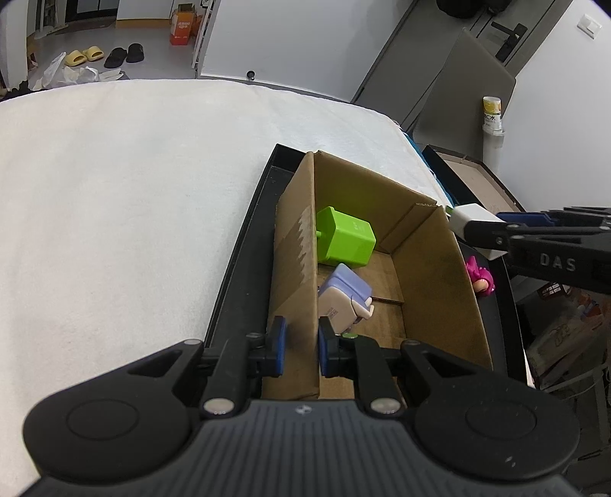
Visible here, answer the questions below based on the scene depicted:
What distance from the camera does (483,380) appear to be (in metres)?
0.061

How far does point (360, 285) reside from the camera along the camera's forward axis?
22.9 cm

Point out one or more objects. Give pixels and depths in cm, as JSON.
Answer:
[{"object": "lilac charger", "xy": [346, 302], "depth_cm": 21.6}]

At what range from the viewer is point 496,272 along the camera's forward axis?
417 mm

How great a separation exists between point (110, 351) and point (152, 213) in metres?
0.144

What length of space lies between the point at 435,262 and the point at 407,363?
0.204 meters

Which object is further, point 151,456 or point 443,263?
point 443,263

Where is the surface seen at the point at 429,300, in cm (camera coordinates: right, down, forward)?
(12.4, 4.5, 25.7)

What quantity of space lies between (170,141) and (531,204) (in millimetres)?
1049

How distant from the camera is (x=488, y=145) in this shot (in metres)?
0.779

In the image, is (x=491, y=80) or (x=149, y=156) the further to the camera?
(x=491, y=80)

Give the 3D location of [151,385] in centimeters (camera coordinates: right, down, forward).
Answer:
(-4.0, 3.4, 6.1)

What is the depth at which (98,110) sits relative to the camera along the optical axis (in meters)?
0.306

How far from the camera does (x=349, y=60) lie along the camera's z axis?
4.341 feet

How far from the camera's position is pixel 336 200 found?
0.881ft

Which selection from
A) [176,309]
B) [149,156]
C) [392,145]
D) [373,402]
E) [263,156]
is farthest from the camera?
[392,145]

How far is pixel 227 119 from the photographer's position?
0.390 meters

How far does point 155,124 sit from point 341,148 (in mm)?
299
